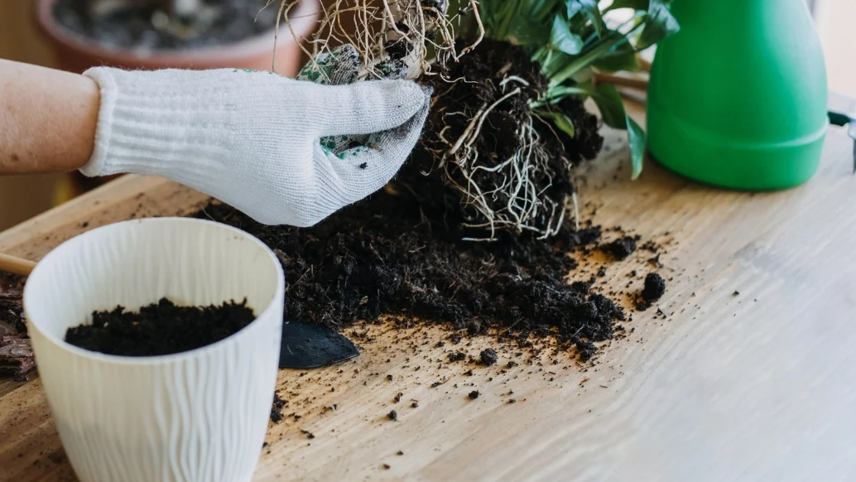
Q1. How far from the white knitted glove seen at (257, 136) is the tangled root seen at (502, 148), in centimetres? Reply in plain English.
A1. About 22.5 cm, straight-line.

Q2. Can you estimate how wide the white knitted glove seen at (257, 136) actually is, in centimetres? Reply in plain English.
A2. Best guess: 8.7 cm.

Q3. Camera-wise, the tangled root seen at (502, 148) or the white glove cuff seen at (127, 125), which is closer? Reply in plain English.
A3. It's the white glove cuff.

